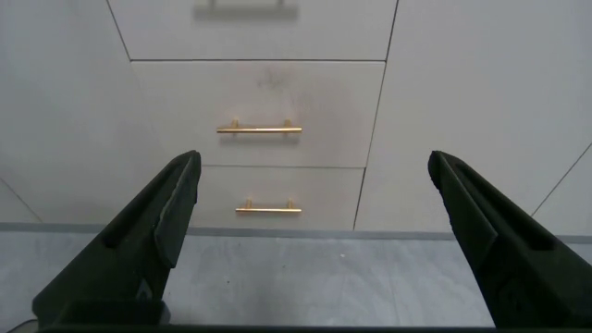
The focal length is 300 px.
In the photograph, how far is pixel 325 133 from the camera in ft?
1.913

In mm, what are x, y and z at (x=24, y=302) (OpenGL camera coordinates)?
(-629, -324, -699)

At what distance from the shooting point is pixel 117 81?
516 mm

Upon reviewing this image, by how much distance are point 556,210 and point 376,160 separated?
0.512 metres

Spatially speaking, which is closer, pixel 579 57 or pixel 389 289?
pixel 579 57

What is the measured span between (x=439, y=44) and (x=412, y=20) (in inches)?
2.45

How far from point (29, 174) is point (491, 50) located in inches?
38.03

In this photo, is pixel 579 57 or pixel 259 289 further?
pixel 259 289

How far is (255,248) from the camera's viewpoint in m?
0.783

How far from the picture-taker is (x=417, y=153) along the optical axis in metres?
0.613

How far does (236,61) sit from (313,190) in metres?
0.339

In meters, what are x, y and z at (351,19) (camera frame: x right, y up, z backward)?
(0.083, 0.208, -0.434)

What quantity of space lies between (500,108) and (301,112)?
357mm

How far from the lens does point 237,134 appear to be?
58.9 centimetres

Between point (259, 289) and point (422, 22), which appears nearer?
point (422, 22)

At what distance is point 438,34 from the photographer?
0.446 m

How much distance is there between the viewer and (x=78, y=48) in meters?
0.475

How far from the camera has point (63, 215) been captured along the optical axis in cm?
81.3

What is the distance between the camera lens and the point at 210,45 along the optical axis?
18.32 inches

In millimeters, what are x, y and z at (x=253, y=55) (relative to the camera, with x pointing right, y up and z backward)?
(-64, 171, -476)

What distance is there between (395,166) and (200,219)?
51.2 cm
